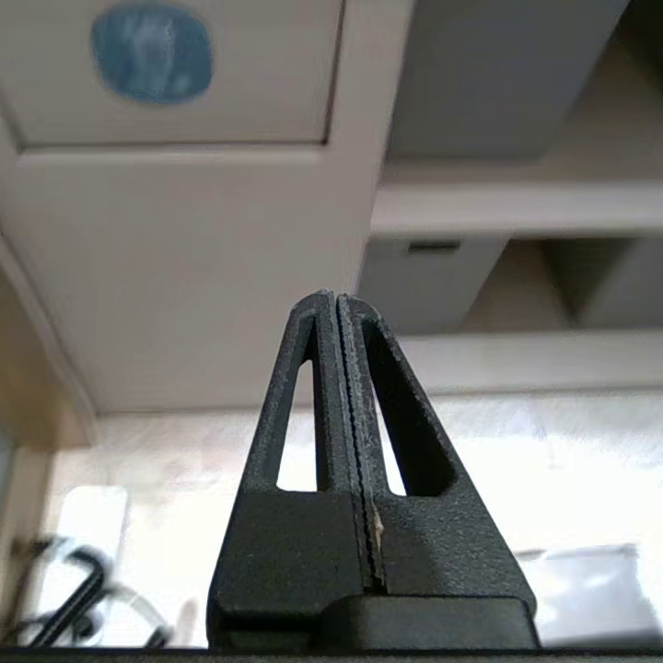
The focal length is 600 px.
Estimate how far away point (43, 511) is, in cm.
95.5
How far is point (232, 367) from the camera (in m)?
0.944
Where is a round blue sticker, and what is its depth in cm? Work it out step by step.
Position in the image: (153, 44)
Opposite edges: (93, 53), (211, 53)
Span in pixels = 211 - 93 = 118 px
Real span ≈ 9.9 cm
Distance from the camera = focal length × real span / span in pixels = 600 × 9.9 / 118 = 50.3 cm
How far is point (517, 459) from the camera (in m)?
1.016
